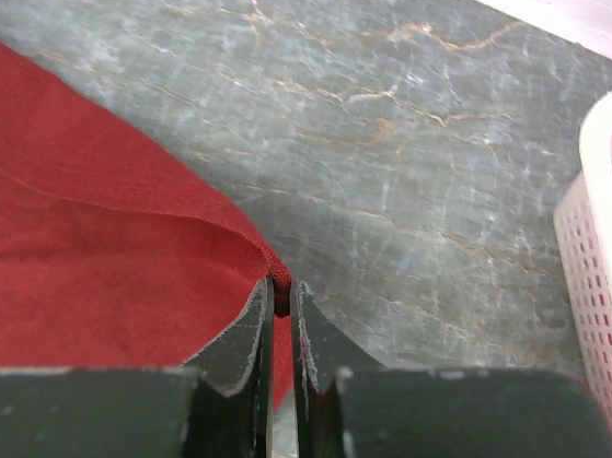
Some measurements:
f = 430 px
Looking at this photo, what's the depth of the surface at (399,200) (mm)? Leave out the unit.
318
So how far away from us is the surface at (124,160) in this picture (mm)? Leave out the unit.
313
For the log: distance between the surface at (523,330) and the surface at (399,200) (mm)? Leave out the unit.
124
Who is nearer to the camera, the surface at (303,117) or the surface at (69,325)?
surface at (69,325)
